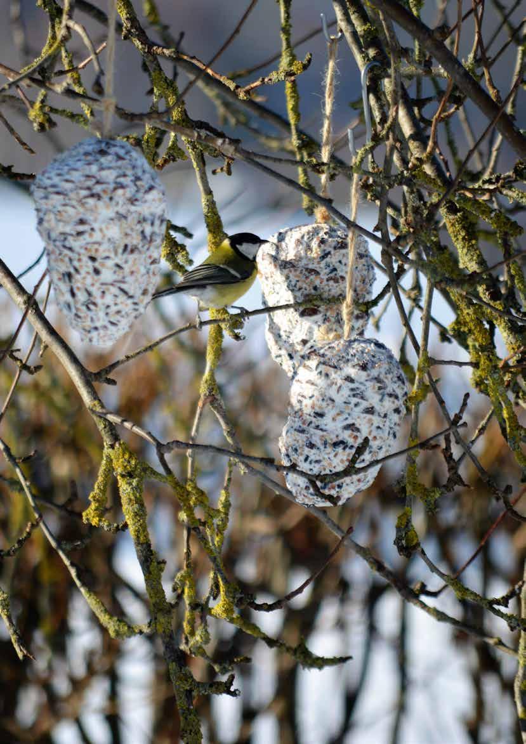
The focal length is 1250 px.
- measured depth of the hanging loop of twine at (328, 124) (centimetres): 119
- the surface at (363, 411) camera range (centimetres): 113
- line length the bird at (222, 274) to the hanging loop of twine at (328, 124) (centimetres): 24
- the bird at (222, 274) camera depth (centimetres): 136
